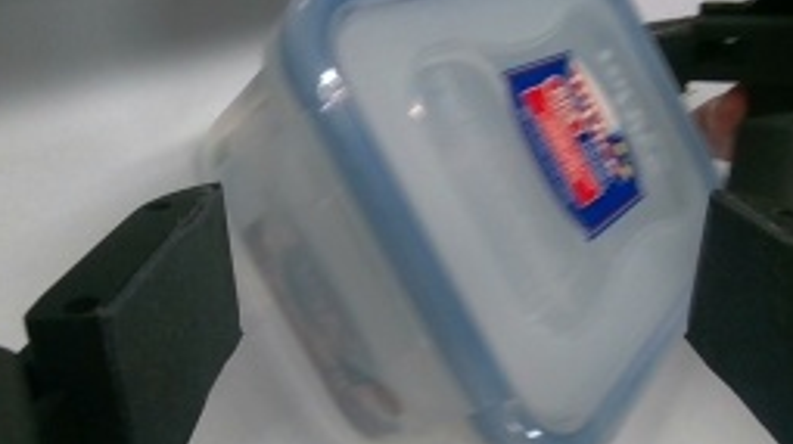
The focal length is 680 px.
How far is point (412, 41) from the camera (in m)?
0.115
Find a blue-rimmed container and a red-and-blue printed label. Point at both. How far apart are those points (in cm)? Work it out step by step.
Blue-rimmed container: at (458, 159), depth ≈ 11.3 cm
Red-and-blue printed label: at (564, 113), depth ≈ 13.8 cm
Offset across the image ≈ 2.6 cm
Depth offset = 13.8 - 11.3 = 2.5 cm
Distance = √(offset across the image² + depth offset²) = √(2.6² + 2.5²) = 3.6 cm
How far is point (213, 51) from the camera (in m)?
0.150
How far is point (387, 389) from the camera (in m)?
0.118
